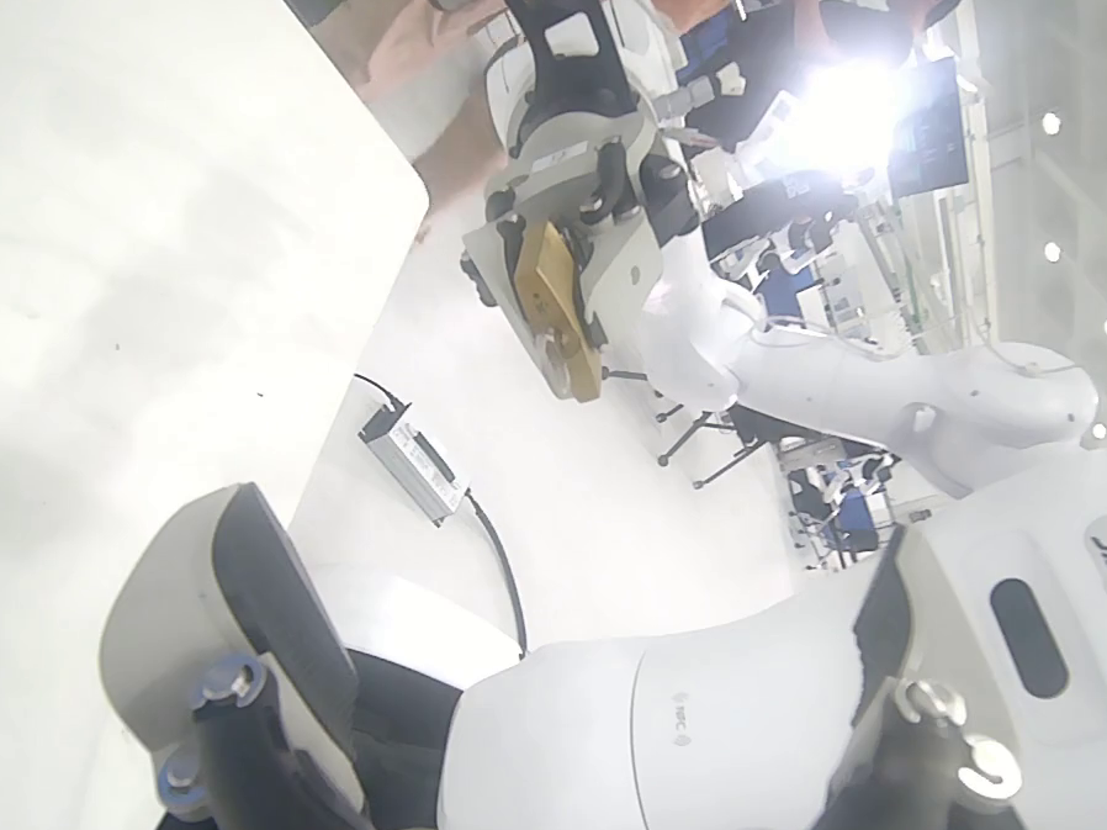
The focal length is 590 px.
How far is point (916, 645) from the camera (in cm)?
9.3
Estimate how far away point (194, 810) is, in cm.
7.2
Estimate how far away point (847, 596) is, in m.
0.41
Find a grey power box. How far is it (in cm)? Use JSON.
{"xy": [401, 448], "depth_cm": 128.1}
